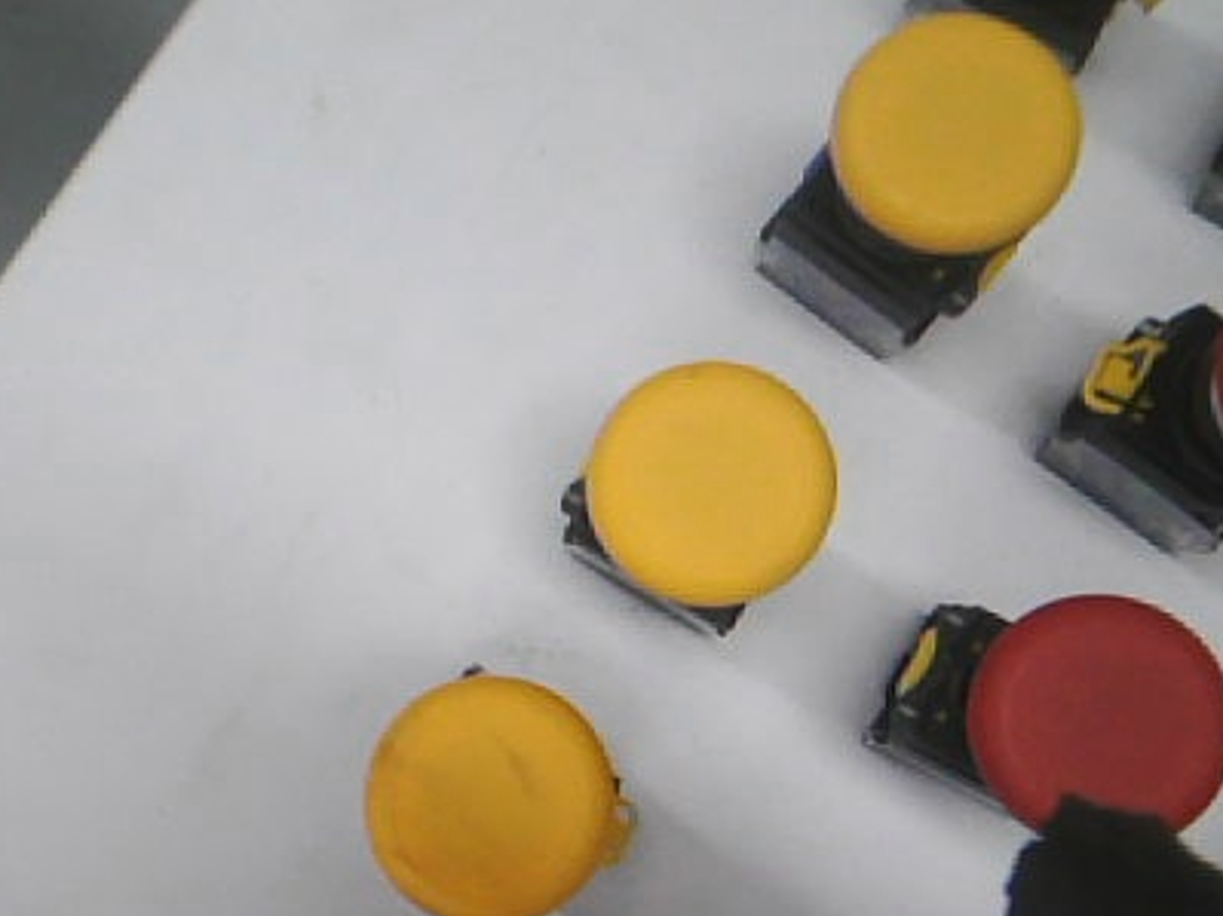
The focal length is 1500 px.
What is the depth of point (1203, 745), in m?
0.221
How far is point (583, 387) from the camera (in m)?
0.305
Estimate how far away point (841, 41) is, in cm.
31.0
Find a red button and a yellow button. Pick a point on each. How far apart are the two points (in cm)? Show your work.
Red button: pixel (1098, 703), depth ≈ 22.1 cm
Yellow button: pixel (957, 130), depth ≈ 23.2 cm
Offset across the image ≈ 8.9 cm
Depth offset = 23.2 - 22.1 = 1.1 cm
Distance = sqrt(offset across the image^2 + depth offset^2) = sqrt(8.9^2 + 1.1^2) = 9.0 cm
